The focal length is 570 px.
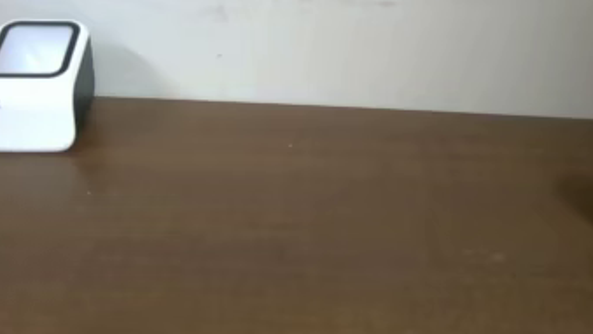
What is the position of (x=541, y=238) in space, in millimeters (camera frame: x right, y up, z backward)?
(184, -54, -429)

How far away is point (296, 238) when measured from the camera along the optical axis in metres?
0.415

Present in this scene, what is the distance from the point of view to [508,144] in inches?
22.28

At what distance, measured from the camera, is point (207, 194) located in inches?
18.13

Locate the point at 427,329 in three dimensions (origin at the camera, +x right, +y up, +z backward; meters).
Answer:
(0.079, -0.098, -0.340)

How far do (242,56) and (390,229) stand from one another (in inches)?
10.90

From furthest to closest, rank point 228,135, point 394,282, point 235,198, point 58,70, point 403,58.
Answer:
point 403,58
point 228,135
point 58,70
point 235,198
point 394,282

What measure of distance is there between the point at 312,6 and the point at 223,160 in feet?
0.626

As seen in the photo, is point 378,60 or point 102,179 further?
point 378,60

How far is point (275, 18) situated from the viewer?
58.9 centimetres

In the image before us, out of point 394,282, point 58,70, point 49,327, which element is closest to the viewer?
point 49,327

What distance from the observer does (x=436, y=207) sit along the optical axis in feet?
1.507

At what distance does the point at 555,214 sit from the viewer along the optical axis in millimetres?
459

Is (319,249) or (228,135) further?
(228,135)

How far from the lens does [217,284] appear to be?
0.367m

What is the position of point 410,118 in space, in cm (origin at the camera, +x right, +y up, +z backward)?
(12.2, 5.2, -61.2)

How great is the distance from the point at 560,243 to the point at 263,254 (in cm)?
22.1

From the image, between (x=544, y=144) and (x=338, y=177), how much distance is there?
0.226m

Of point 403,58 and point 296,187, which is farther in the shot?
point 403,58

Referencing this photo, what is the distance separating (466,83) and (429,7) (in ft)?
0.306

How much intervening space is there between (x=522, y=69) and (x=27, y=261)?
1.662 ft

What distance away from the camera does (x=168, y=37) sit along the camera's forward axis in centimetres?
60.1

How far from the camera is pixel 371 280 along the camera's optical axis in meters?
0.377
